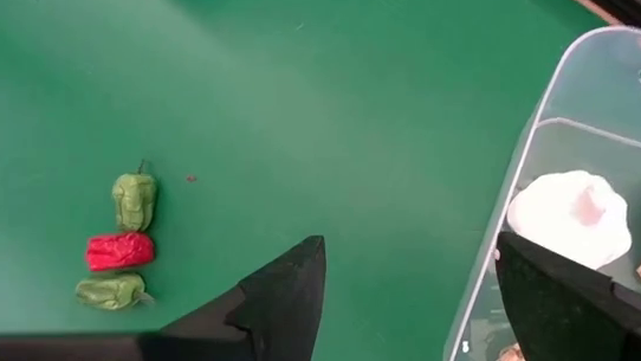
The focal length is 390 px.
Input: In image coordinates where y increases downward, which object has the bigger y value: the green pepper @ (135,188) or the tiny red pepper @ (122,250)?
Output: the tiny red pepper
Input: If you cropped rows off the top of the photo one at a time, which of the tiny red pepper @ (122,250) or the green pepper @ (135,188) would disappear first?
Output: the green pepper
